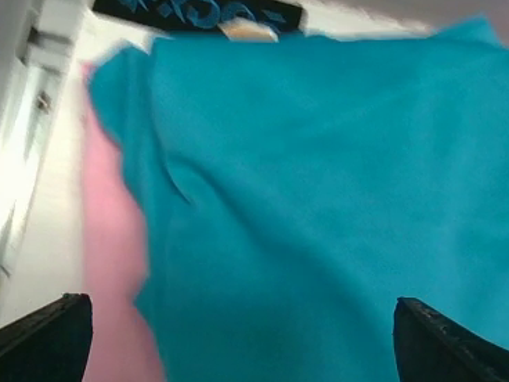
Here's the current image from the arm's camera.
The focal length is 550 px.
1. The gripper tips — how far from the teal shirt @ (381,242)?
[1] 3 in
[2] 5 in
2
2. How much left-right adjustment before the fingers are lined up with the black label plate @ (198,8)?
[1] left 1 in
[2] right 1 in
1
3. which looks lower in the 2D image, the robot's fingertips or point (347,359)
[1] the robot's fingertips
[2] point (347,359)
2
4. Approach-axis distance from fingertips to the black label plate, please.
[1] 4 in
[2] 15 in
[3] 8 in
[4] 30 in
3
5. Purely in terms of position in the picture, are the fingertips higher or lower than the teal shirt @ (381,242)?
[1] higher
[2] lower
2
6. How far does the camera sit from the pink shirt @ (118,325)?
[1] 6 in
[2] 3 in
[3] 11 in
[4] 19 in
3
